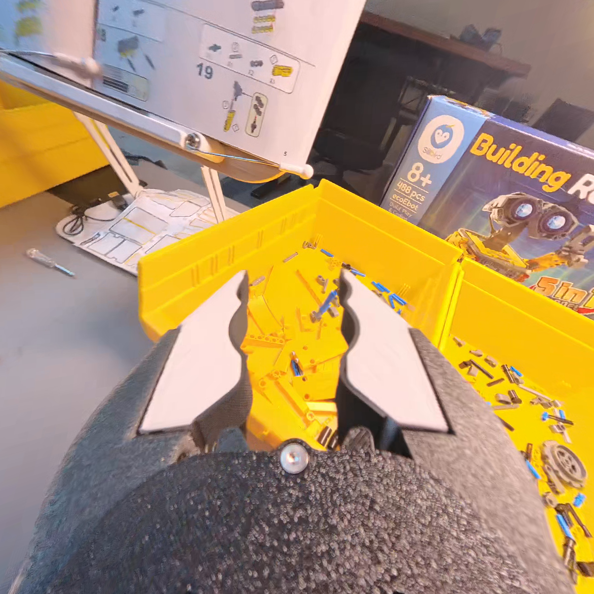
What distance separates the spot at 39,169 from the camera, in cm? About 34.0cm
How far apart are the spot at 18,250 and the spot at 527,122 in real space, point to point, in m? About 2.869m
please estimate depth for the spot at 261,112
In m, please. About 0.178m
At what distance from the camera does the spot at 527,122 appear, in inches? About 73.3in
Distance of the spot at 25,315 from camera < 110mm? No
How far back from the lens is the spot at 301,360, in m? About 0.256m
